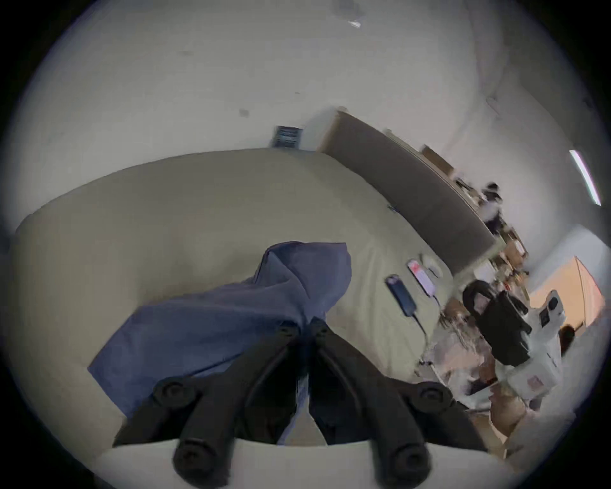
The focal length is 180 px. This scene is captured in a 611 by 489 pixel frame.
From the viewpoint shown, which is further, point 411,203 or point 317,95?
point 317,95

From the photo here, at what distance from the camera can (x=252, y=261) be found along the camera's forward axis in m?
0.430

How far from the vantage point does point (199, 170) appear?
602 mm

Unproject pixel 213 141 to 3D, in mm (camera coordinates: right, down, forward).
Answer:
(-470, -525, 736)

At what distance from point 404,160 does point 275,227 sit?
68.2 cm

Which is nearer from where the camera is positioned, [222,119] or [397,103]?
[222,119]

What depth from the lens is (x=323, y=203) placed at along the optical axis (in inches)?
27.40

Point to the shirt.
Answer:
(232,317)

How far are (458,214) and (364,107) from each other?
1.123m

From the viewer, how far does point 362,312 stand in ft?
1.471

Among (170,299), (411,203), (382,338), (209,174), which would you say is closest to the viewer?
(170,299)

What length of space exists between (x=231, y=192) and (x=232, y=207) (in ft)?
0.281

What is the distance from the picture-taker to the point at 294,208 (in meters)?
0.617

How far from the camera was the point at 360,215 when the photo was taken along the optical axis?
72.2 cm

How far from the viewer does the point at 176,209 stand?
444 mm

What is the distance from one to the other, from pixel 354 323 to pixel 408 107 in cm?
184.6

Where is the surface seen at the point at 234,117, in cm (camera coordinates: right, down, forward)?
(-35.9, -63.9, 70.6)

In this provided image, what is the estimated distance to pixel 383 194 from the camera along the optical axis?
2.728ft
